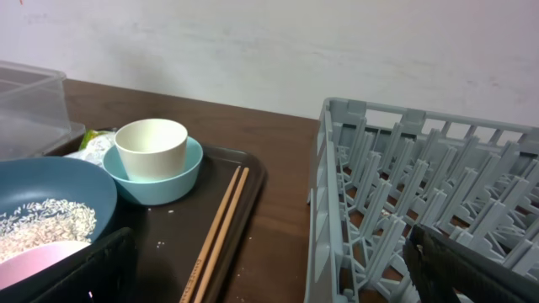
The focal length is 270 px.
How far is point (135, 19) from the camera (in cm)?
58.7
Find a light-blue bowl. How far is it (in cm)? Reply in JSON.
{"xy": [156, 193], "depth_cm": 30.4}
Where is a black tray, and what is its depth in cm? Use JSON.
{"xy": [177, 227], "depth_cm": 30.6}
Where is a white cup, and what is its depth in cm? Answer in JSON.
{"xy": [150, 140], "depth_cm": 32.9}
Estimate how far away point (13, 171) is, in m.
0.299
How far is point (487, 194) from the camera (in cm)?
39.3
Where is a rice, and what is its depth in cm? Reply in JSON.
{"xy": [56, 220], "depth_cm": 28.8}
